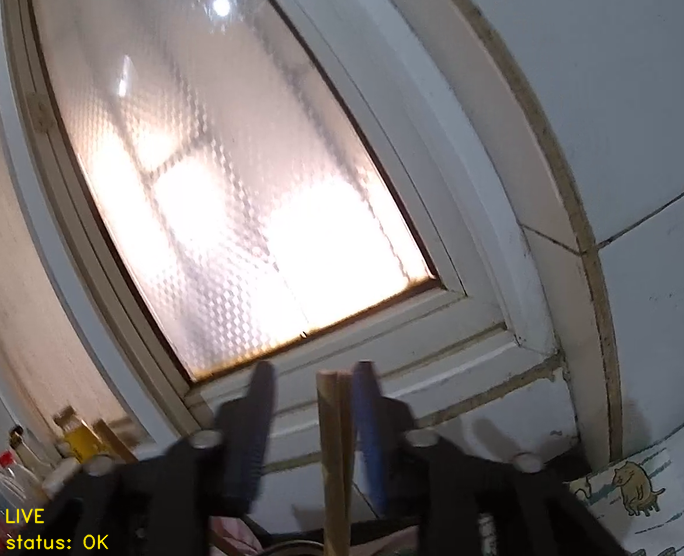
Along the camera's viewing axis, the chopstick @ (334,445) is 0.131 m out.
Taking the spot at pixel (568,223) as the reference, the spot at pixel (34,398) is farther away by 0.297 m.
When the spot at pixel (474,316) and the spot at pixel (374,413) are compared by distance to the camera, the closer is the spot at pixel (374,413).
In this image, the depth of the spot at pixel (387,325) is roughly 0.329 m.
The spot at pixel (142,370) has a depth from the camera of 0.320 m.
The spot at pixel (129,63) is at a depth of 0.315 m.
